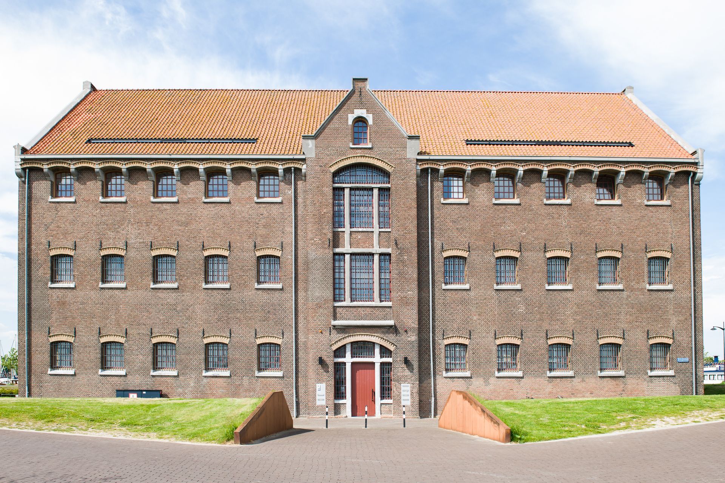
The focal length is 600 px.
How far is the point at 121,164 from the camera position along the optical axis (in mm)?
29250

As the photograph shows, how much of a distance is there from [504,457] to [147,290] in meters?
19.5

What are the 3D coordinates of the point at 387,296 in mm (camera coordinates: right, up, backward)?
(1203, -2631, -28906)

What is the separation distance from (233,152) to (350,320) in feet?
32.7

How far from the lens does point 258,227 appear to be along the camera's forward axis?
29391 mm

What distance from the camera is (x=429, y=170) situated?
29.6 meters

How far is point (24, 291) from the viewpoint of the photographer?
29.3m

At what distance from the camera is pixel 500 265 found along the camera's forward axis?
29.8 m

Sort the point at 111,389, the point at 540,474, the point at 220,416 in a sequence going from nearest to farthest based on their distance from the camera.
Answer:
1. the point at 540,474
2. the point at 220,416
3. the point at 111,389

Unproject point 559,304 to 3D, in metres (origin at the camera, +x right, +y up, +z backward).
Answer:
(9.66, -3.06, -29.56)

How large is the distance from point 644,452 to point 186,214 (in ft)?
71.9

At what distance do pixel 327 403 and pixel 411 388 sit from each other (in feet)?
13.0

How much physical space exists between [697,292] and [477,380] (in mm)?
12003

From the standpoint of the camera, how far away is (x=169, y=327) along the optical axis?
29.0m

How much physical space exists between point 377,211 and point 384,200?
0.72 m

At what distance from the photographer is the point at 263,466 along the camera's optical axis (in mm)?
15023

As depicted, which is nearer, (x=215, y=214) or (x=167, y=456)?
(x=167, y=456)

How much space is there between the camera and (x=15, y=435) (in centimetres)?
1873

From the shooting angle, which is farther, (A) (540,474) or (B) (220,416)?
(B) (220,416)

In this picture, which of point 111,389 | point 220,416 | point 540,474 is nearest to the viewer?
point 540,474

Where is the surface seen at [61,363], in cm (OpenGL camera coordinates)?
(-1451, -588, -2912)

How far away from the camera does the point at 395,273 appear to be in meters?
28.7

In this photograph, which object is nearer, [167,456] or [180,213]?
[167,456]
